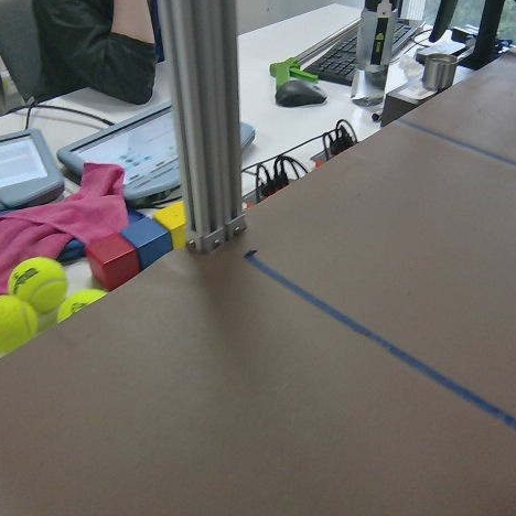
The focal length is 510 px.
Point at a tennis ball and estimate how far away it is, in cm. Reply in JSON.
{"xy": [36, 281], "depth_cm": 60.8}
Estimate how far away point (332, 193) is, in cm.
64.1
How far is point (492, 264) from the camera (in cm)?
54.0
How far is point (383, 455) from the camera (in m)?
0.38
